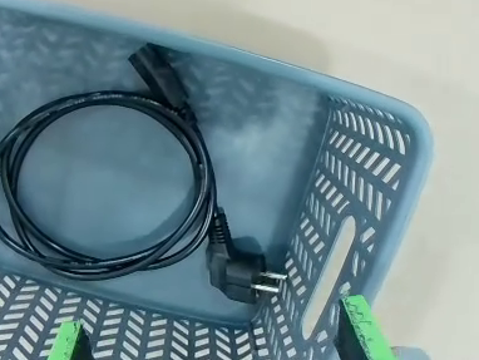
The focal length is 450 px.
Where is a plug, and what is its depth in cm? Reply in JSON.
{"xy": [240, 275], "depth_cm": 32.1}
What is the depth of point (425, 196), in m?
0.33
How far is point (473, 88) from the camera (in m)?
0.31
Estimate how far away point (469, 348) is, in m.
0.39
